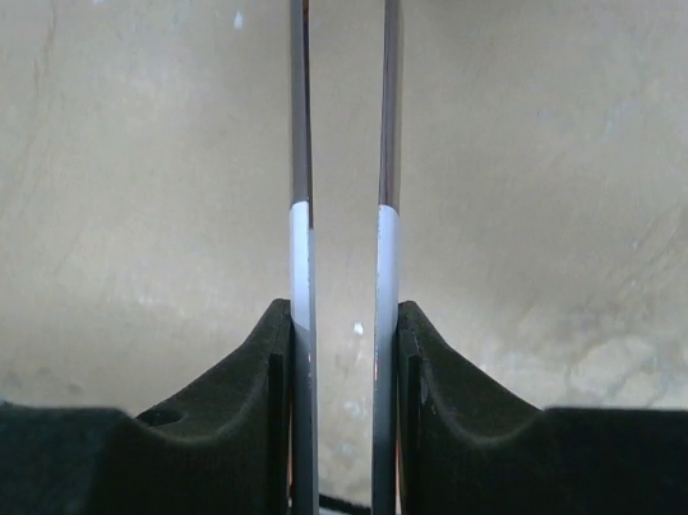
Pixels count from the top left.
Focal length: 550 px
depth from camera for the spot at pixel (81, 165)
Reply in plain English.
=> Relative to the camera, the spot at pixel (81, 165) sits at a depth of 28.6 centimetres.
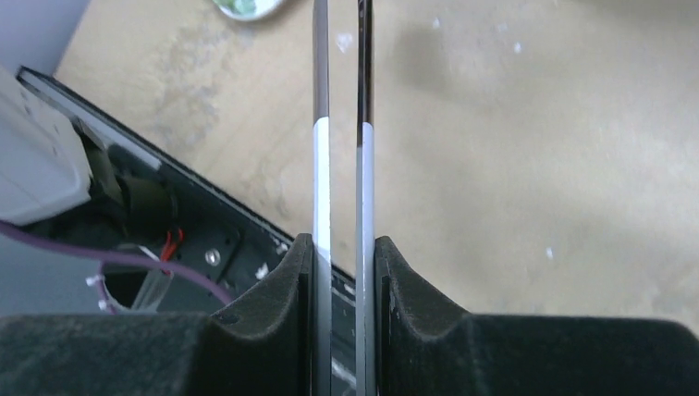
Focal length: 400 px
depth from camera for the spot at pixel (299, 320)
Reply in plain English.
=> Relative to the camera, the spot at pixel (299, 320) sits at a depth of 8.8 centimetres.
